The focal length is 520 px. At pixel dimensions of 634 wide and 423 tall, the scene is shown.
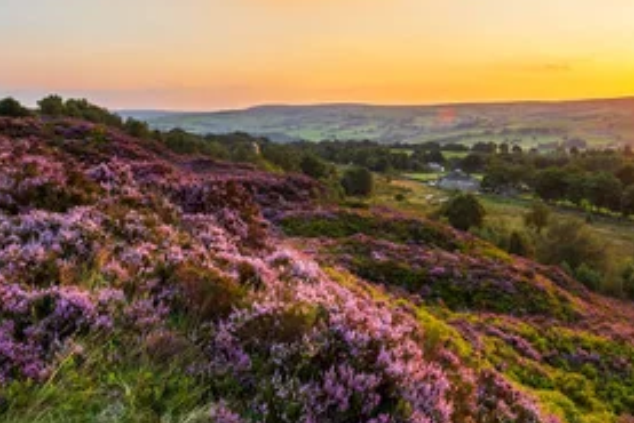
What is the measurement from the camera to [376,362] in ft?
19.8

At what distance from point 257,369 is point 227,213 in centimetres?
639

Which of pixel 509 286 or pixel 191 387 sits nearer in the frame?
pixel 191 387

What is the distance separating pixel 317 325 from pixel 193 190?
7130 mm

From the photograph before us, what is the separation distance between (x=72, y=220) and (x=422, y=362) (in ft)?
18.7

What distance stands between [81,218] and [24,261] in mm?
1698

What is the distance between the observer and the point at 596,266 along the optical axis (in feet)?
162

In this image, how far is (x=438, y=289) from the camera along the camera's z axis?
58.8 ft

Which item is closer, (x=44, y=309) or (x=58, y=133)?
(x=44, y=309)

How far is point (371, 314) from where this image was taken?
8.13m

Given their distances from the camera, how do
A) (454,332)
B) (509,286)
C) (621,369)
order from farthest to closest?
1. (509,286)
2. (621,369)
3. (454,332)

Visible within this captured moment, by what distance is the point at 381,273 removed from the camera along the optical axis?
18175mm

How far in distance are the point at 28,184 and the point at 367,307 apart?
256 inches

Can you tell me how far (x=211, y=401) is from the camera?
208 inches

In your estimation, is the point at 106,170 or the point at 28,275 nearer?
the point at 28,275

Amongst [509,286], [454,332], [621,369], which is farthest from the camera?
[509,286]

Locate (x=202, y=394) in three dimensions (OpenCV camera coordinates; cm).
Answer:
(-107, 170, 538)

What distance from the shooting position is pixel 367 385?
562 cm

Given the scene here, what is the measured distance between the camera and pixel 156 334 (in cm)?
584

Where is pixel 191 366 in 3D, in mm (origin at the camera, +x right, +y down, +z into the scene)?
(-1230, 1505, 5586)

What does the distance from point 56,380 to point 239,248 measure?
5.31 metres

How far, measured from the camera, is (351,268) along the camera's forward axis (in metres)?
17.5

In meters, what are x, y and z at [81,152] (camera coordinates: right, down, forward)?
(-9.51, -2.60, 21.62)
